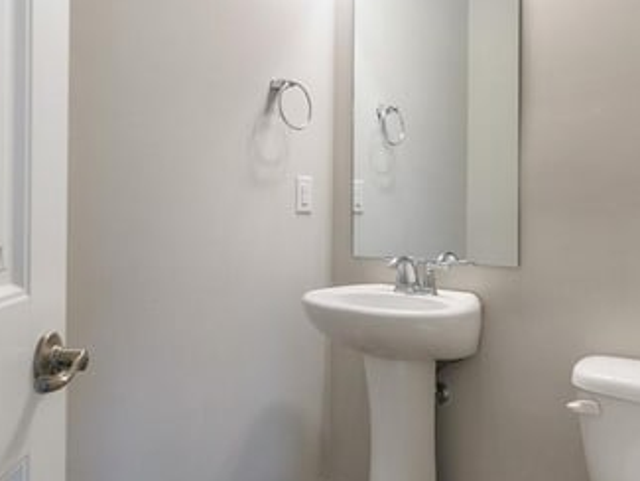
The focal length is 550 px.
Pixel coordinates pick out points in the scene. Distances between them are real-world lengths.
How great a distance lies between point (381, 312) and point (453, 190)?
0.55 meters

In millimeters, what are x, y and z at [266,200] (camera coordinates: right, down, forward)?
(-170, -134, 1787)

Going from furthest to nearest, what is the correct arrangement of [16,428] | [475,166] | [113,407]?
[475,166], [113,407], [16,428]

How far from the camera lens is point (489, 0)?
164 centimetres

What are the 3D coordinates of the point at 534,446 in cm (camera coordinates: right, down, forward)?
(61, 58, 160)

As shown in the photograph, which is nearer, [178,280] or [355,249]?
[178,280]

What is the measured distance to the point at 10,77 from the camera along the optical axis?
2.04 feet

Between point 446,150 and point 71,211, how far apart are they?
1.13 m

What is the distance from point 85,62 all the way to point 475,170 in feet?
3.72

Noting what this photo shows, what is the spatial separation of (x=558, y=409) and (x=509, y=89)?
92 cm

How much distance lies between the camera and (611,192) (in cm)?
144

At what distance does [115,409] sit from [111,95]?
0.77m

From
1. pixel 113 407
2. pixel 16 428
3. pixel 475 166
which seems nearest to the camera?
pixel 16 428

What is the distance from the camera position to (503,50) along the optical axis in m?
1.62

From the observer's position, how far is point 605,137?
1.44m

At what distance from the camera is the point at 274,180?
5.94 ft

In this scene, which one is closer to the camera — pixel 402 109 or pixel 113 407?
pixel 113 407

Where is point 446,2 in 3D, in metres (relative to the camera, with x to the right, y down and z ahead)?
(0.41, -0.77, 1.75)

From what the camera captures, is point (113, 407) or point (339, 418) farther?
point (339, 418)

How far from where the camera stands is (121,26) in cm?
136

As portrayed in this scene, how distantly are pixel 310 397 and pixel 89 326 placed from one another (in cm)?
90

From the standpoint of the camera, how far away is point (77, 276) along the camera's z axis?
1.30 m

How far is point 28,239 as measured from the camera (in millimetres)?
670
